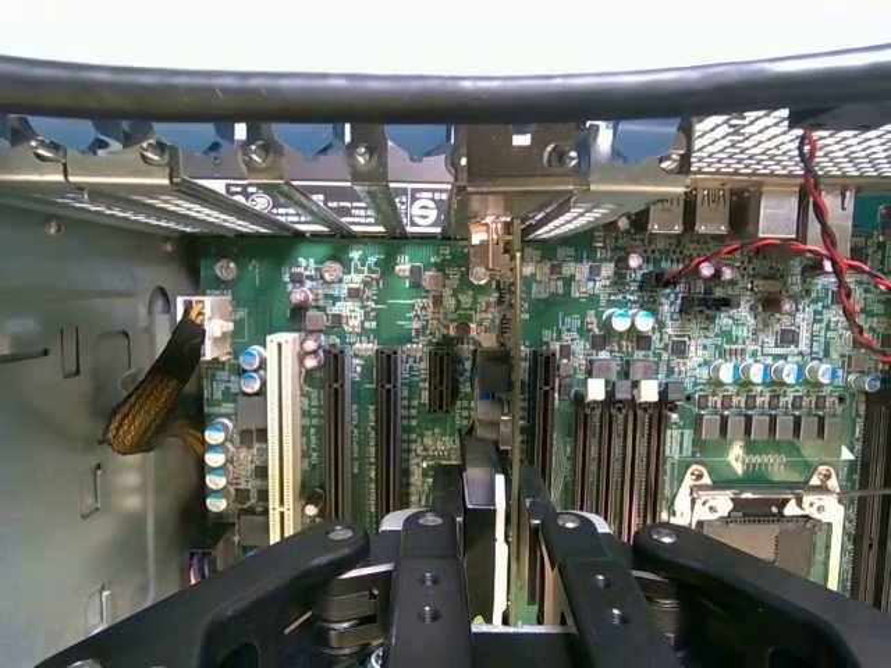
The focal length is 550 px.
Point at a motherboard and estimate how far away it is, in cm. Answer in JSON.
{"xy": [698, 400], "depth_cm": 22.5}
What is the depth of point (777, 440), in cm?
22.8
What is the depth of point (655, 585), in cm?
9.8
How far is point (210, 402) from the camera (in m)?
0.219
